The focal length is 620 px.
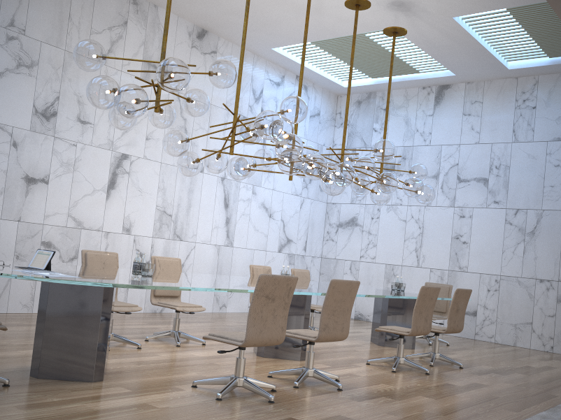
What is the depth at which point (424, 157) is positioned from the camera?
507 inches

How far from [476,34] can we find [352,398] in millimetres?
7128

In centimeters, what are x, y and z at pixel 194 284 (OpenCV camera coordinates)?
(-70, 61, 506)

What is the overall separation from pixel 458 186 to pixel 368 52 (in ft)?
10.4

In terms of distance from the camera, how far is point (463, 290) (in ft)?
25.7

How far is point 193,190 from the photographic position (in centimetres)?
1086

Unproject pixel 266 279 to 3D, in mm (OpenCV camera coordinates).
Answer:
(-106, 539, 4761)

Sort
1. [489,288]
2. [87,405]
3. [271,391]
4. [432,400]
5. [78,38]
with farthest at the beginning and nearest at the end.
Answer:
1. [489,288]
2. [78,38]
3. [432,400]
4. [271,391]
5. [87,405]

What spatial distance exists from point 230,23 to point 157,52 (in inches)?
53.9

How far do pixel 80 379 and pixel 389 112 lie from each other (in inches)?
400

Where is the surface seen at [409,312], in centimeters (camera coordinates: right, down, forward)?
(191, 152, 921)

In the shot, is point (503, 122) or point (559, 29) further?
point (503, 122)

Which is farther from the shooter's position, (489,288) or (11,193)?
(489,288)

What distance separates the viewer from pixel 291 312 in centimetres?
699

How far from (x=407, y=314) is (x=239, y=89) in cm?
452

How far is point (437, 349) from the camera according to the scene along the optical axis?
8011mm

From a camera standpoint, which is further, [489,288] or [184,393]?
[489,288]

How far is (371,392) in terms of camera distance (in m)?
5.64

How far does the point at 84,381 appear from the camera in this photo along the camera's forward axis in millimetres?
4774

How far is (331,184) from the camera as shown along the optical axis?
675 centimetres

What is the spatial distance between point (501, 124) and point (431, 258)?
2.89m

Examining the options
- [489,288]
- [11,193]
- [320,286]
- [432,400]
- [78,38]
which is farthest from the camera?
[489,288]

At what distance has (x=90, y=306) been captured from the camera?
15.8ft
